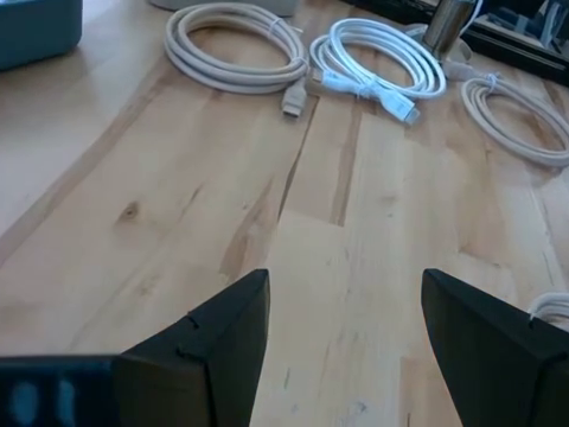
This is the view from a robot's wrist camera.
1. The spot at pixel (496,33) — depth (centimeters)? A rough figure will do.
59 centimeters
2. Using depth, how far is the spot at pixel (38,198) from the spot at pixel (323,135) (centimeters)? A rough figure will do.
21 centimeters
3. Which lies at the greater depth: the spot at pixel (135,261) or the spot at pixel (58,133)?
the spot at pixel (58,133)
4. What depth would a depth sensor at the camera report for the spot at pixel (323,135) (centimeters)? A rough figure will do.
33 centimeters
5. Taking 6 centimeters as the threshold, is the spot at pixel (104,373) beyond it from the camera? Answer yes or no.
no
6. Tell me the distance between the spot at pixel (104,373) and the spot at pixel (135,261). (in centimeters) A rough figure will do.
19 centimeters
